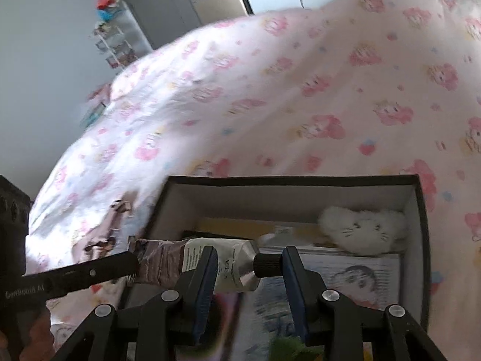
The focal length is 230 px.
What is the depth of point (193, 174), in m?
0.410
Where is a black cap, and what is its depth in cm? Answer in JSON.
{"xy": [265, 265], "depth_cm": 12.2}
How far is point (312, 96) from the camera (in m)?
0.443
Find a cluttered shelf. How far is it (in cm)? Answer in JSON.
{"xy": [114, 39], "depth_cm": 173.1}
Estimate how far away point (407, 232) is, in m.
0.200
